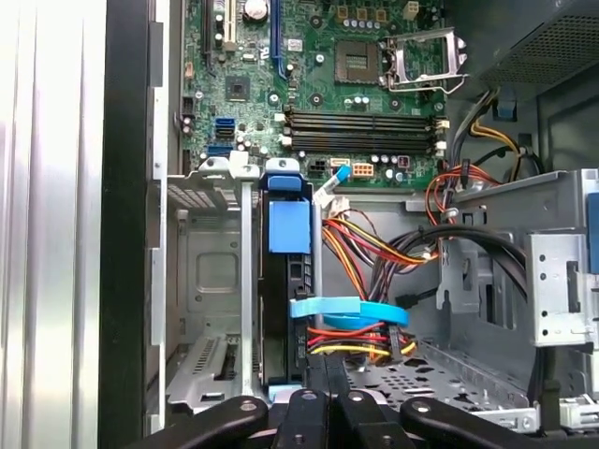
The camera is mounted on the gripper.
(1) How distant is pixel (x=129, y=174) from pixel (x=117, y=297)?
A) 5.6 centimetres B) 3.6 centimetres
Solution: A) 5.6 centimetres
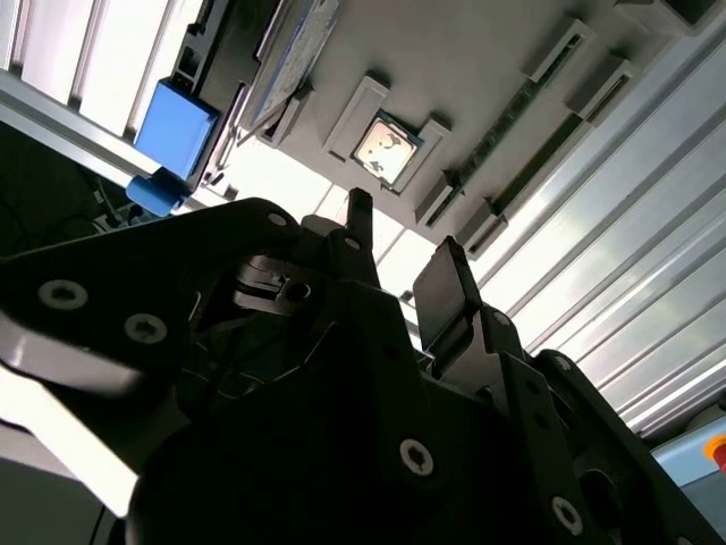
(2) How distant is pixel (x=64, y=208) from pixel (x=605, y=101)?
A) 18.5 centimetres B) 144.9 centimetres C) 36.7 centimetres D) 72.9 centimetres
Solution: B) 144.9 centimetres
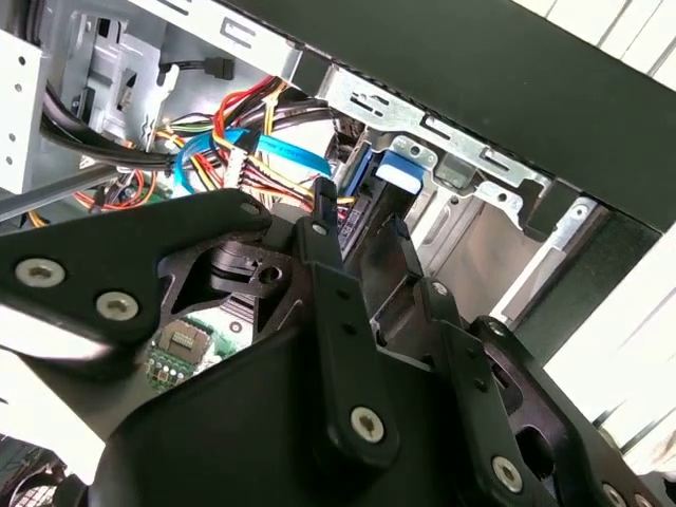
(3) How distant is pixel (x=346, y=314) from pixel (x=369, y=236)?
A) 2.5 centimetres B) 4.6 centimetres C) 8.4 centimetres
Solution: C) 8.4 centimetres
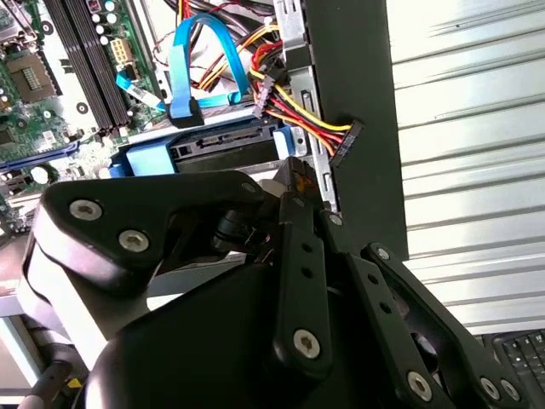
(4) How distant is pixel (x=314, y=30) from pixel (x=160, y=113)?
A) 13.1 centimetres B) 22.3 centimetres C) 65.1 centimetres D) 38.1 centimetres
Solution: B) 22.3 centimetres
